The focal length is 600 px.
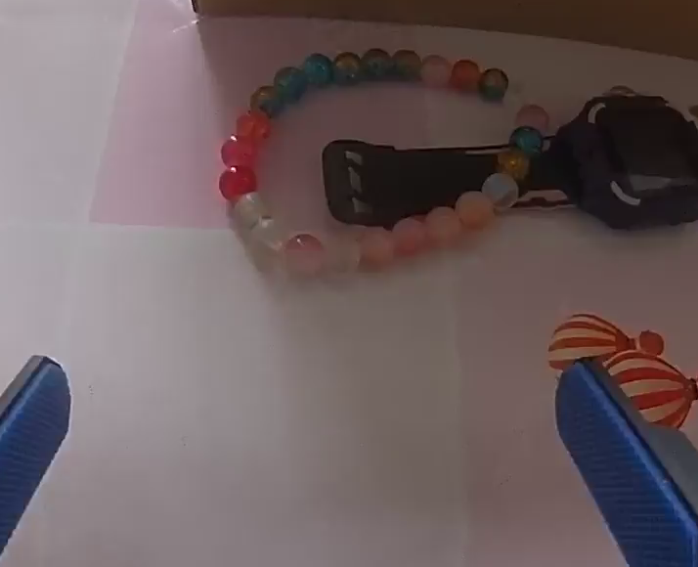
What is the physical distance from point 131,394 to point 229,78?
3.90 inches

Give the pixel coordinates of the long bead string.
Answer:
[307,168]

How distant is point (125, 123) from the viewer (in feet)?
0.551

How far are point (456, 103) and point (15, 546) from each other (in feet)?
0.585

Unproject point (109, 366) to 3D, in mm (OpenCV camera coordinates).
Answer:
(-60, 22, 144)

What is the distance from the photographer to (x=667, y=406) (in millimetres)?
152

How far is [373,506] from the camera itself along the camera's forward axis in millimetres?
139

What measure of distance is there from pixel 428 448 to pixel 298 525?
3.7 cm

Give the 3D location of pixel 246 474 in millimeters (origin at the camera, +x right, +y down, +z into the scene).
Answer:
(-24, 47, 139)

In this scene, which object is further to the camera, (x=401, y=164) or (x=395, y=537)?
(x=401, y=164)

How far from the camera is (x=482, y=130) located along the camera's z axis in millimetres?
175

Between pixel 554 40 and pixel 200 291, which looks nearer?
pixel 200 291

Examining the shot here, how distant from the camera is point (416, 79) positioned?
18.0 cm

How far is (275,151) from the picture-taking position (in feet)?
0.550

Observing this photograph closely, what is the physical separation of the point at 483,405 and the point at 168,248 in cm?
9.2

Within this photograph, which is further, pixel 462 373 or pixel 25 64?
pixel 25 64

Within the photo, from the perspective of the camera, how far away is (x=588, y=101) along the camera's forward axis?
0.173 meters

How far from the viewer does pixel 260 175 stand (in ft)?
0.541
